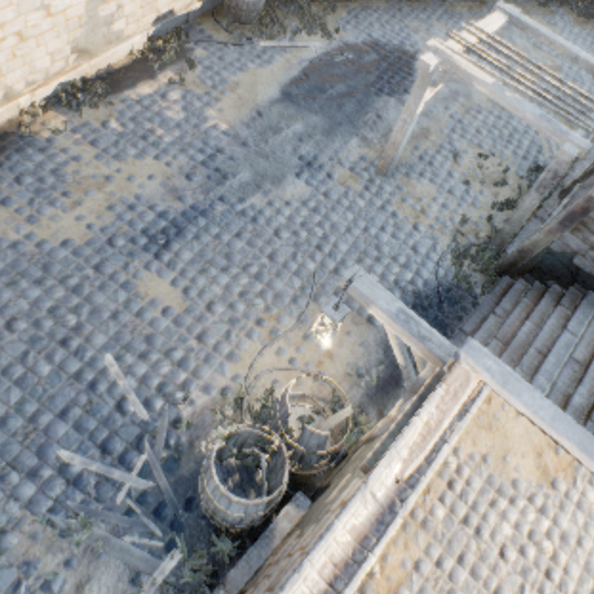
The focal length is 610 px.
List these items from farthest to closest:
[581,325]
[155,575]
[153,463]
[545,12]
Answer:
[545,12] > [581,325] > [153,463] > [155,575]

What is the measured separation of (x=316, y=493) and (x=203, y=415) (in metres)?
1.86

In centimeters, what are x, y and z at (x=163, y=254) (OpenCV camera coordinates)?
(-219, -74, 1016)

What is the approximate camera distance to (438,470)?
562cm

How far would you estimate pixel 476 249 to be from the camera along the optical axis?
11832mm

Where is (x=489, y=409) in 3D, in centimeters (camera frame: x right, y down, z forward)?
(188, 105, 608)

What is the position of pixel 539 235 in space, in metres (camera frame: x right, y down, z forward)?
(4.20, -1.09, 10.38)

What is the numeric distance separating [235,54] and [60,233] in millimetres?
6375

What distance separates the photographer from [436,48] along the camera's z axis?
997 cm

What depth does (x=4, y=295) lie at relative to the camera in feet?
30.1

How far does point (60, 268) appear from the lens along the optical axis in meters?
9.60

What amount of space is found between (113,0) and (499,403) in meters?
10.3

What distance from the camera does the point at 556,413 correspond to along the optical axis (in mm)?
6202

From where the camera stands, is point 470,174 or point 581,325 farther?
point 470,174

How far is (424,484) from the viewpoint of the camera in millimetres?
5427

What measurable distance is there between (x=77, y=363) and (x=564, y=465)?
6320 mm

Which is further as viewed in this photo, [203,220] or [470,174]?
[470,174]

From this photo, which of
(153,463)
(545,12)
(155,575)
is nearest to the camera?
(155,575)

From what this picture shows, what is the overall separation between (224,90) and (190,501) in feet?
27.5

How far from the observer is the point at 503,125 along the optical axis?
14.5m

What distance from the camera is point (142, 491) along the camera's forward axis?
8173 mm

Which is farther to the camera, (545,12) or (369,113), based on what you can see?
(545,12)

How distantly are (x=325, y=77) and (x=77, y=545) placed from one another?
35.1 ft
